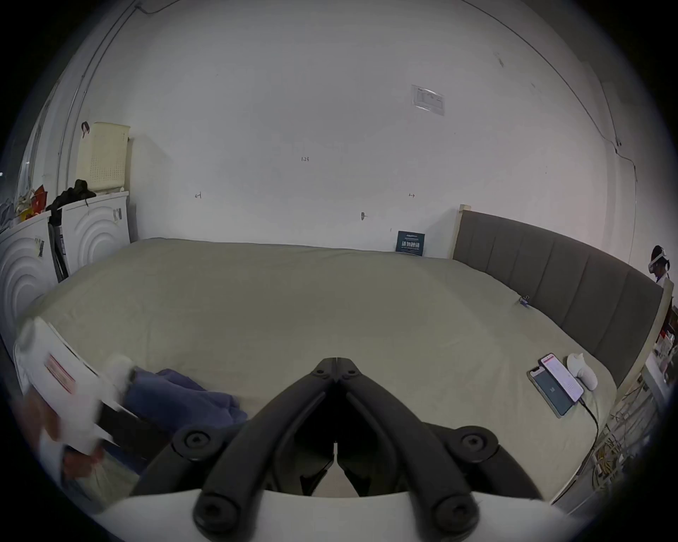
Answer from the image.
i need the depth for pixel (393, 238)
Answer:
I'd say 44.6 in.
How much further from the lens than pixel (225, 265) is pixel (408, 192)?
Answer:
Pixel (408, 192) is farther by 14.7 in.
Tell me the distance from the viewpoint to pixel (293, 319).
Answer:
Estimated at 16.7 in.
